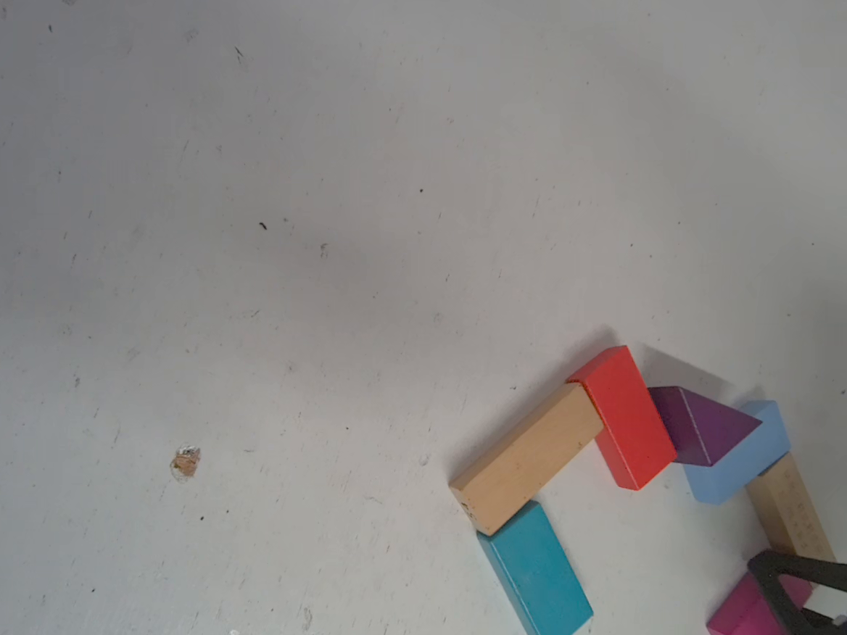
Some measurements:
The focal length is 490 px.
- Is it the light blue rectangular block at (x=721, y=479) or the teal block at (x=528, y=557) that's farther from the camera? Reply in plain English.
- Of the light blue rectangular block at (x=721, y=479) and the teal block at (x=528, y=557), the camera is farther from the light blue rectangular block.
- Give me a length estimate for the plain tan wooden block at (x=552, y=433). Reply in plain English.
- At its longest, the plain tan wooden block at (x=552, y=433) measures roughly 3.1 in.
- Please work out how wide the plain tan wooden block at (x=552, y=433) is. Reply in plain English.
- The width of the plain tan wooden block at (x=552, y=433) is 1.1 in.
